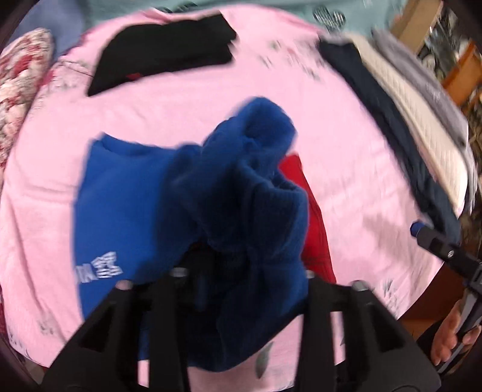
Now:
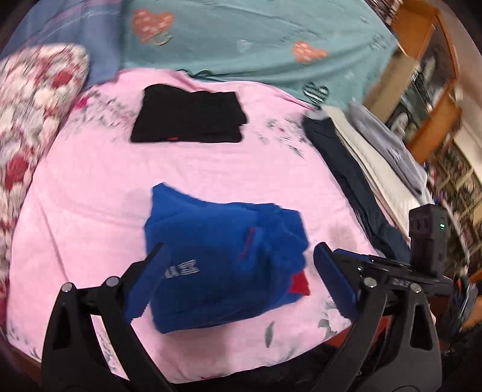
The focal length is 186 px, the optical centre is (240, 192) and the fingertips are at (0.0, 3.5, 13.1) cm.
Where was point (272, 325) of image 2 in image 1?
[269, 348]
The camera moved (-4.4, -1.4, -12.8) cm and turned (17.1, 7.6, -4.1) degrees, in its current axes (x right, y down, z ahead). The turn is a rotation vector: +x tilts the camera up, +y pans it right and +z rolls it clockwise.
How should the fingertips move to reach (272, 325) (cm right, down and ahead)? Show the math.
Same point in image 1: (269, 348)
Lens distortion: too large to triangulate
Estimated depth ≈ 20.5 cm
Right of the camera ≈ 4.3 cm
Down from the camera ≈ 18.3 cm
Offset = (right, down, depth) - fingertips = (4.3, 18.3, 20.5) - (0.0, 3.5, 13.1) = (4.3, 14.8, 7.4) cm
Between the fingers? no
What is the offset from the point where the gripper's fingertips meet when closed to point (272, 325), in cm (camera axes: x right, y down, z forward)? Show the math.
Same point in image 1: (269, 348)
Lens distortion: too large to triangulate
Estimated depth ≈ 20.5 cm
Right of the camera ≈ 4.4 cm
Down from the camera ≈ 18.4 cm
Offset = (right, down, depth) - fingertips = (4.4, 18.4, 20.5) - (0.0, 3.5, 13.1) = (4.4, 14.9, 7.4) cm
Between the fingers? no
